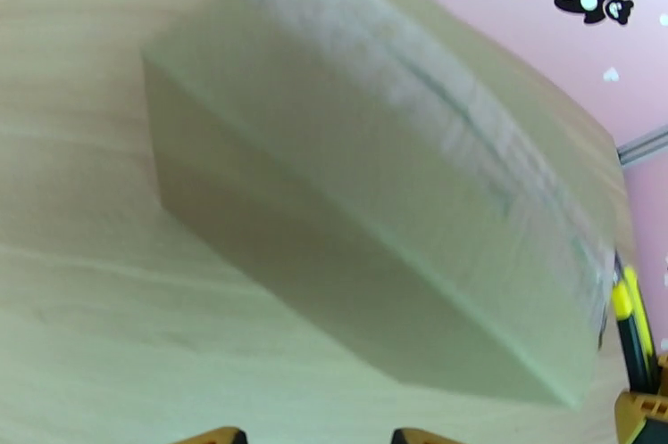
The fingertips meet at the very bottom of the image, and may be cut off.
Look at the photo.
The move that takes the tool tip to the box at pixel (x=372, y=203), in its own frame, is 1 cm right, 5 cm up and 5 cm forward.
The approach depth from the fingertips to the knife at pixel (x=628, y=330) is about 6 cm.
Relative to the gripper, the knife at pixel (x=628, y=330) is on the right.
